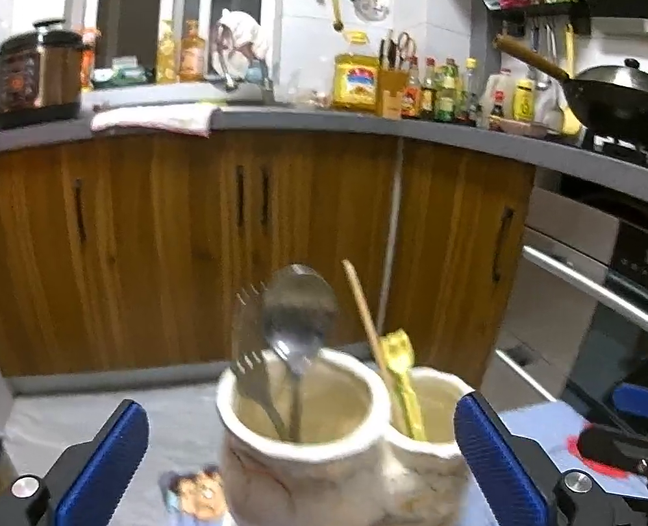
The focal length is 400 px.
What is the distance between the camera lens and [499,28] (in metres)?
1.238

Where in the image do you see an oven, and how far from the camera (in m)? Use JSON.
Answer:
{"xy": [647, 311], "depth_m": 0.435}

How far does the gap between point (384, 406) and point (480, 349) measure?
27.78 inches

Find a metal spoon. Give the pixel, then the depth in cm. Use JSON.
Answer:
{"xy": [300, 318], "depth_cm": 19.9}

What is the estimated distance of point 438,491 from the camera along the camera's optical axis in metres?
0.206

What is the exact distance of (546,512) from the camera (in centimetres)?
6.1

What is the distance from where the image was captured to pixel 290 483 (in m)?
0.160

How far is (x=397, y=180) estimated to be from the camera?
43.15 inches

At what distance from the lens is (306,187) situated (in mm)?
1020

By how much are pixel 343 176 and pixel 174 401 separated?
0.798m

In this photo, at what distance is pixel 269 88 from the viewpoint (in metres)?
1.291

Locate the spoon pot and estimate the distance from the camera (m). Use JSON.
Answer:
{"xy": [303, 486], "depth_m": 0.161}

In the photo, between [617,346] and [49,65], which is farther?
[49,65]

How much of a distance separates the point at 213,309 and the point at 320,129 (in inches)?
21.66

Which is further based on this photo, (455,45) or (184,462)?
(455,45)

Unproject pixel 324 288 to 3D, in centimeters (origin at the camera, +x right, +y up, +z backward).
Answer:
(0.1, -1.4, -21.1)

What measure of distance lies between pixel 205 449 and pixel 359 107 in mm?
1202

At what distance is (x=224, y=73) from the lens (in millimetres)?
1139

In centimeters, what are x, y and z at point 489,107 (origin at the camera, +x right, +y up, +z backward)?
(57.2, 53.9, -122.4)

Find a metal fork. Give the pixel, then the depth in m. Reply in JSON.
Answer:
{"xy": [254, 376], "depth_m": 0.203}
